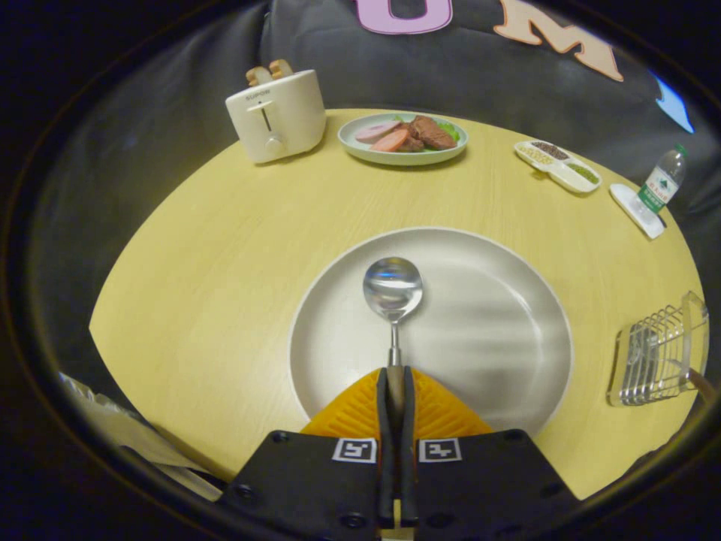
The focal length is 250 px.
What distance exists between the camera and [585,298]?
0.179 m

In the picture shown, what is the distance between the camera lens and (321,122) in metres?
0.375

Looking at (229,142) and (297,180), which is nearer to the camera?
(297,180)

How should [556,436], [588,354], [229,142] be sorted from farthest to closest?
[229,142] → [588,354] → [556,436]

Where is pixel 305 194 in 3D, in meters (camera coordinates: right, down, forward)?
(-0.077, -0.116, 0.313)

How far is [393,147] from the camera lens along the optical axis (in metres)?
0.306

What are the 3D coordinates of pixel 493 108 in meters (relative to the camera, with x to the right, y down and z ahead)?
(0.318, -0.501, 0.438)

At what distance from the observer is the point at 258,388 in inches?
6.95

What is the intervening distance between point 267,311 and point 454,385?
0.176 m

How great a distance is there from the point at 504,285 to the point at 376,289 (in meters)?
0.113

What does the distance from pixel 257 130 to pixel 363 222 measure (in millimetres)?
262

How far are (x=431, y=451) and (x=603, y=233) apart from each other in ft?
1.275

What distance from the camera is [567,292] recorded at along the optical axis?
0.618 ft

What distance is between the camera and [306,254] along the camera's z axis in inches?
9.91

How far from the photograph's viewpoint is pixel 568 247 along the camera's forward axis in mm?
218

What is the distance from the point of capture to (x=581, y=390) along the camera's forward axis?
0.420ft

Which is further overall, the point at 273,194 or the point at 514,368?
the point at 273,194

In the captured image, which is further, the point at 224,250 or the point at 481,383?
the point at 224,250

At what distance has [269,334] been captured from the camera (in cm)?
20.3

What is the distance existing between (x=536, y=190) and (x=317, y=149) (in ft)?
1.221

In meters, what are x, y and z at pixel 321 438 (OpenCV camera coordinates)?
(-0.017, 0.066, 0.066)

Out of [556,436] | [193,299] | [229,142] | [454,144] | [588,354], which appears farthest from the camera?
[229,142]

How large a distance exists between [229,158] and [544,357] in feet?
2.151
